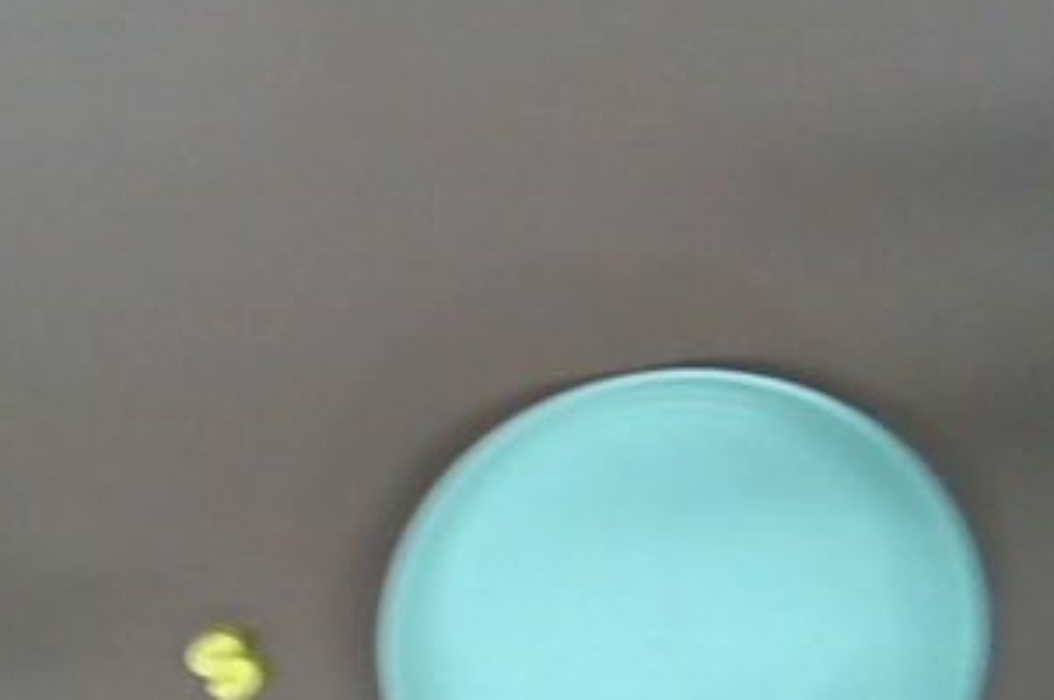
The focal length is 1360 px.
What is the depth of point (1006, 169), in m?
0.42
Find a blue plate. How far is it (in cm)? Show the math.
Pixel: (684, 621)
Edge pixels: (379, 637), (985, 637)
Apparent size = 985 - 379 = 606 px
Actual size ~ 20.0 cm
Distance from the camera = focal length * actual size / apparent size = 1360 * 20.0 / 606 = 44.9 cm
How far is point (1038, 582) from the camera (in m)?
0.47
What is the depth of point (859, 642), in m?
0.47
